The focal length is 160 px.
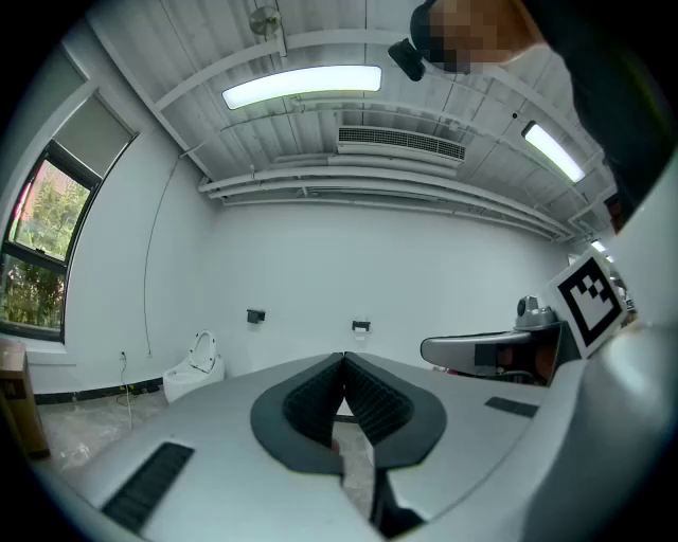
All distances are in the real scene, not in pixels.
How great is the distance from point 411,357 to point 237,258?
7.502ft

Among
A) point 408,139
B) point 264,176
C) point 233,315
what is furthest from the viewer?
point 233,315

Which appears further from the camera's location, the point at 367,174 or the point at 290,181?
the point at 290,181

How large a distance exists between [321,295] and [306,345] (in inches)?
21.23

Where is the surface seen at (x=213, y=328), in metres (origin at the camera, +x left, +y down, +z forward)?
(1.563, 0.690, 1.615)

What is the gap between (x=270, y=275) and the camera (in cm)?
172.6

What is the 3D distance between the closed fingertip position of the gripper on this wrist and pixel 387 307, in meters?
1.574

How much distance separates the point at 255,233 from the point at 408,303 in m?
1.981

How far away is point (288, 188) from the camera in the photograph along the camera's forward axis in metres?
2.002

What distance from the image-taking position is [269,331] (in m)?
1.589

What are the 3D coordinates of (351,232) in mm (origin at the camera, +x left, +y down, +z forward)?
(-126, -465, 1791)

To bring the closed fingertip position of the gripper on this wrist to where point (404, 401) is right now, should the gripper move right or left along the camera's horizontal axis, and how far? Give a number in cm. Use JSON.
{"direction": "right", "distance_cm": 1.9}

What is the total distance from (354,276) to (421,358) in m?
1.109

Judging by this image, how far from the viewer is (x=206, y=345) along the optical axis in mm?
1286

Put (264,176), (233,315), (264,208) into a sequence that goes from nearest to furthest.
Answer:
(264,176)
(233,315)
(264,208)

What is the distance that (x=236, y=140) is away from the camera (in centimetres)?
128.4

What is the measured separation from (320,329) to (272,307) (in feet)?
1.886

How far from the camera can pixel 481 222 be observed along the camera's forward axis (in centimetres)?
173.4

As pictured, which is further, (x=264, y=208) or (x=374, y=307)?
(x=264, y=208)

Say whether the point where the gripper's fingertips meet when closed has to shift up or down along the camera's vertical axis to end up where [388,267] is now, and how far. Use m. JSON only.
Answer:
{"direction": "up", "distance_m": 0.114}

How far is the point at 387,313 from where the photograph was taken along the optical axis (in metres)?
1.566

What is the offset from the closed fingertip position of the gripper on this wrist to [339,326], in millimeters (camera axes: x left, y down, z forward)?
(14, 489, 1456)

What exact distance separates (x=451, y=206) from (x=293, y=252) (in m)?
2.032

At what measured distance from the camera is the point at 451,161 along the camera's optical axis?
47.30 inches

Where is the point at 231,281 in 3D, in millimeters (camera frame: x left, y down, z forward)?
(1329, 99, 1740)

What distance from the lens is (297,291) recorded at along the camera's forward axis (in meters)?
1.670

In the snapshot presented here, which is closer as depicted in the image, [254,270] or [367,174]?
[367,174]
